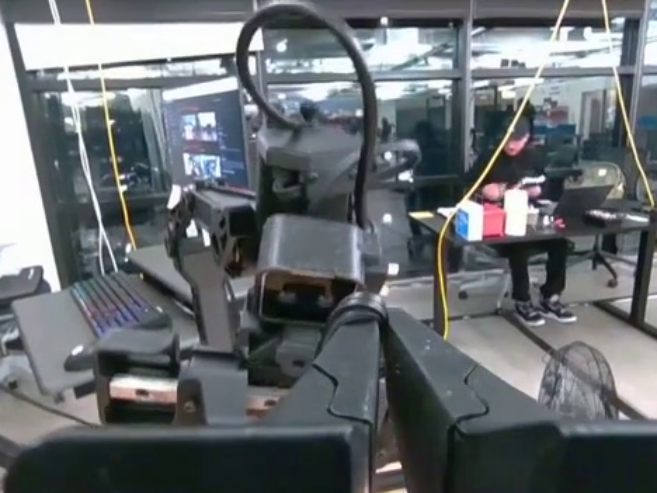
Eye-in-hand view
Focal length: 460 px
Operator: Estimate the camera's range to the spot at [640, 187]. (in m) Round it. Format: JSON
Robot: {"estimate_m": 3.6}
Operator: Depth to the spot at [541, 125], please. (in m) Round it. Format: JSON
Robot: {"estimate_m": 3.8}
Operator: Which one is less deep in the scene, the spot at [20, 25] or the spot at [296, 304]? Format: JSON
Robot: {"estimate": "spot at [296, 304]"}
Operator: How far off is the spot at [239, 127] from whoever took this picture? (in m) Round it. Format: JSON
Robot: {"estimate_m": 1.1}
